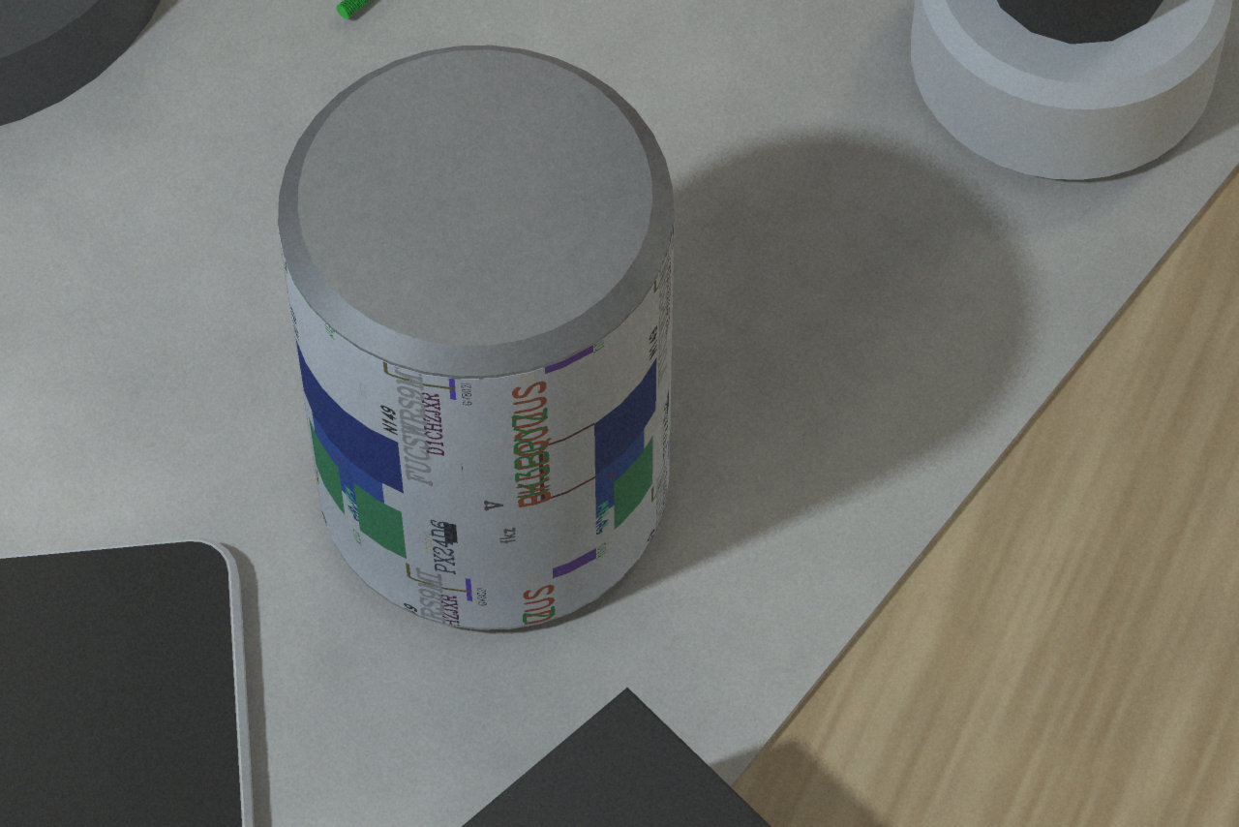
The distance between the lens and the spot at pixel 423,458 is 687 mm.
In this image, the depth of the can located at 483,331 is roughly 658 mm.
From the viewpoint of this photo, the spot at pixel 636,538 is 744 mm away.
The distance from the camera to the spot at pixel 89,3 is 802 mm.
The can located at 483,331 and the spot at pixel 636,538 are 100 mm apart.
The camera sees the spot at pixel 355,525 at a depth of 730 mm.
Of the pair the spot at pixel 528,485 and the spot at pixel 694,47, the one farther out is the spot at pixel 694,47.
